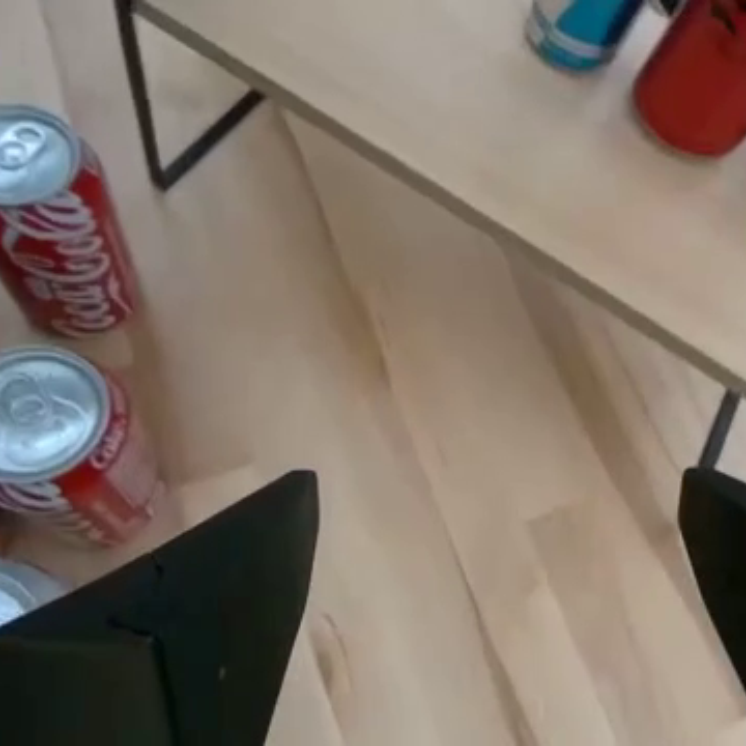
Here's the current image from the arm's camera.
Find the gripper displacement, left-right and up-down in the camera view, that aligns it with the silver-and-red can near column 23, row 175.
left 19.2 cm / up 3.6 cm
How far does the TCP still need to travel forward to reach the level of the silver-and-red can near column 23, row 175?
20.1 cm
